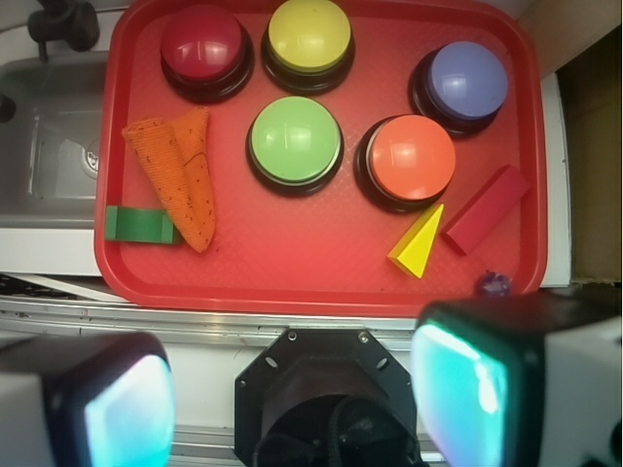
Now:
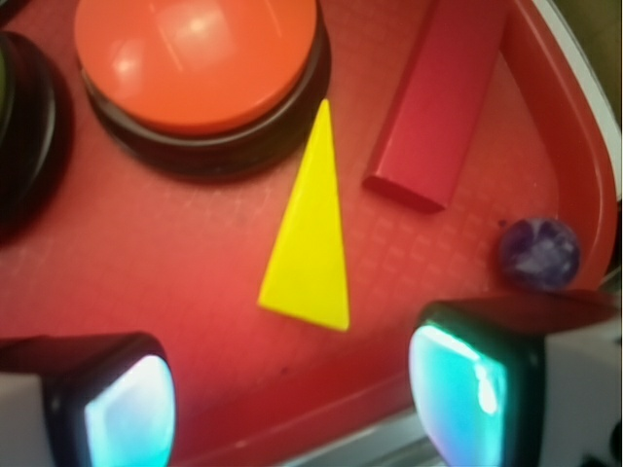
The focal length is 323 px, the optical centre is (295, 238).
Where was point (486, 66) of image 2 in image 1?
[507, 208]
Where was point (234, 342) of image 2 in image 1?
[369, 271]
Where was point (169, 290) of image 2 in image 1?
[354, 242]
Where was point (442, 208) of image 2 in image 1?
[465, 255]
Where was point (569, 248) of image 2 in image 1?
[505, 287]
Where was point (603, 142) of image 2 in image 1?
[545, 256]
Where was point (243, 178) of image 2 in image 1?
[396, 213]
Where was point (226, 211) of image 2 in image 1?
[385, 222]
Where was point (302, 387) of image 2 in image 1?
[388, 297]
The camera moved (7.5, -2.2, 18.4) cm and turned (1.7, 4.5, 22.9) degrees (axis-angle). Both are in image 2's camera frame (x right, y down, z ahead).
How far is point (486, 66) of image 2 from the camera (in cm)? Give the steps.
In image 1: (507, 208)
Lens distortion: too large to triangulate
Estimated depth: about 11.7 cm
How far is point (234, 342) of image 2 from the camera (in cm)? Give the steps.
In image 1: (369, 271)
Lens distortion: small
With the camera's turn undone = (369, 271) rotated by (-1.7, -4.5, -22.9) degrees = (352, 254)
Parallax in x = 352 - 234 = 118 px
Pixels from centre = 352 - 295 = 57 px
Depth = (focal length * move right - pixels from centre * move ahead) / parallax = (323 * 7.5 - 57 * 18.4) / 118 = (2422.5 - 1048.8) / 118 = 1373.7 / 118 = 11.6 cm
